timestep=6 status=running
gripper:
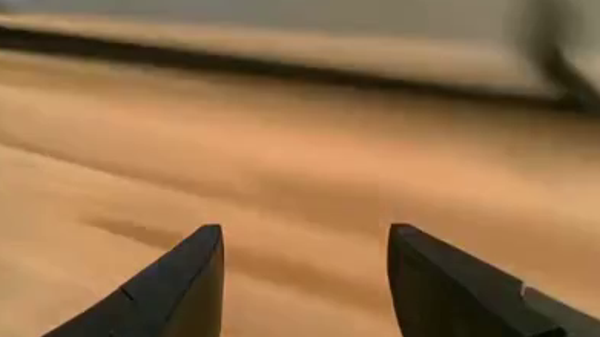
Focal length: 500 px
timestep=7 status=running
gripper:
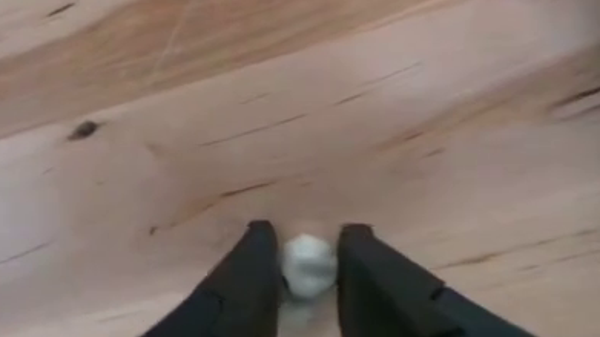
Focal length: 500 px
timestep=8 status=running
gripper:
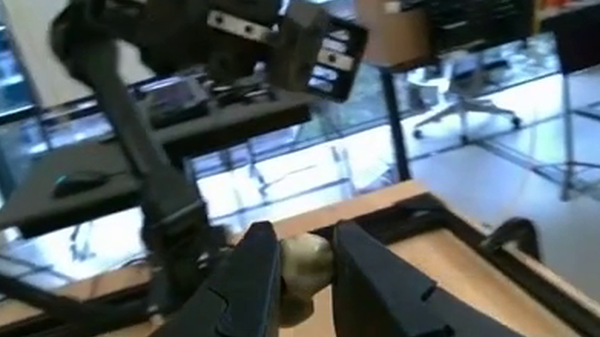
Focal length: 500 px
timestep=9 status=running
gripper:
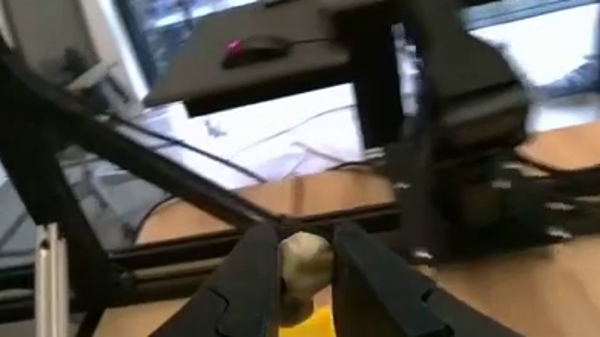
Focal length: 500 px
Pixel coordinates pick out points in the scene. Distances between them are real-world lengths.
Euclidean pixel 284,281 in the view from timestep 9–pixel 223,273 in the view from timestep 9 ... 20 mm
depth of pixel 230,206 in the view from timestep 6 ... 358 mm
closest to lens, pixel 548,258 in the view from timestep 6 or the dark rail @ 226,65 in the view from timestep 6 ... pixel 548,258 in the view from timestep 6
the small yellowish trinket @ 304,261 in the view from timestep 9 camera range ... 98 mm
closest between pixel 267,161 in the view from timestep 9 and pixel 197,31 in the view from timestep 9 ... pixel 197,31 in the view from timestep 9
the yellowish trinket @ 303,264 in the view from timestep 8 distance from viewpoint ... 101 mm
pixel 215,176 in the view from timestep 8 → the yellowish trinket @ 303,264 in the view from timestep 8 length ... 3584 mm
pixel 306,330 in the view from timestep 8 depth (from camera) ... 576 mm
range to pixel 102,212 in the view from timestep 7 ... 102 mm
